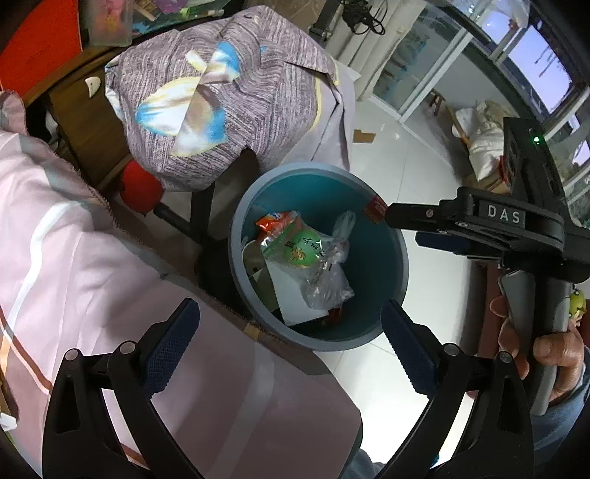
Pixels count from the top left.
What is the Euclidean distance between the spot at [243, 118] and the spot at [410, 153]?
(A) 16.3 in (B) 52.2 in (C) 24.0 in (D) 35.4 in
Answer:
B
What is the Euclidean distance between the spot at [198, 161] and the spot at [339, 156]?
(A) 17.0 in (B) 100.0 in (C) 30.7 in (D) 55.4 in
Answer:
A
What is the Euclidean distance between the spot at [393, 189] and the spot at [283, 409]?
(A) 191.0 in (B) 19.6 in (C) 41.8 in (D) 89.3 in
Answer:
C
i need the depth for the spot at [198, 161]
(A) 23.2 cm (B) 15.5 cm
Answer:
A
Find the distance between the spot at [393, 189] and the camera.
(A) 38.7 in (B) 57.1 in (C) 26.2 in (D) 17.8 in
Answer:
A
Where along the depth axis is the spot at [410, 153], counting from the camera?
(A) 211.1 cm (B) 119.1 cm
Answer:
B
